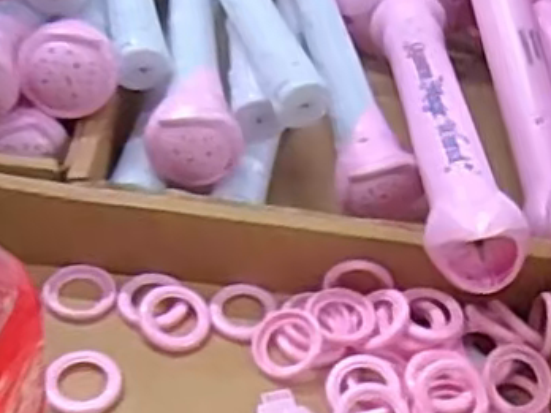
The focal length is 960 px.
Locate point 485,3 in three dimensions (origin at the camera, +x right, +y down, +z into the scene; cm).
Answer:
(14.0, -13.5, 63.6)

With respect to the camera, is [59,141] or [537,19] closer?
[59,141]

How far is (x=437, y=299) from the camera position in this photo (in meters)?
0.515

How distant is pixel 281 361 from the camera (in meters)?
0.496

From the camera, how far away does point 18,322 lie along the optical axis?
30.0cm

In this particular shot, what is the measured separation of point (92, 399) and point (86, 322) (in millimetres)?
48

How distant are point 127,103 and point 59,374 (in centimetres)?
19.0

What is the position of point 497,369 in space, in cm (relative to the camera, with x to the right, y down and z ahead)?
(11.5, 8.4, 49.9)

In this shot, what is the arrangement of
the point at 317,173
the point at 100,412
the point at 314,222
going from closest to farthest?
the point at 100,412
the point at 314,222
the point at 317,173

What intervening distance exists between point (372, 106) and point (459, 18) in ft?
0.467

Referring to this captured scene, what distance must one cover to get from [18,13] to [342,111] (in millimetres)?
204

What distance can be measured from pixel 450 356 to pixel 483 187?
0.087 m

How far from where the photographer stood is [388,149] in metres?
0.562

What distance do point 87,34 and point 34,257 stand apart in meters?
0.126

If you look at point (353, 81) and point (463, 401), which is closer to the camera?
point (463, 401)

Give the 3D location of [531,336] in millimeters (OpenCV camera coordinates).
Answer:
(132, 67, 499)

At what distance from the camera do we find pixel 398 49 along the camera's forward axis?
622 millimetres

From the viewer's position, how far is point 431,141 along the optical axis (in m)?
0.528

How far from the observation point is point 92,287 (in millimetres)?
519

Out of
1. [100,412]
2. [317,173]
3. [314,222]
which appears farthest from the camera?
[317,173]

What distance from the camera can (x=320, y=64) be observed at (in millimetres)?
638

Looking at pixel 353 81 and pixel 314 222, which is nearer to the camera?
pixel 314 222

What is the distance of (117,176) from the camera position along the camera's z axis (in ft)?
1.807
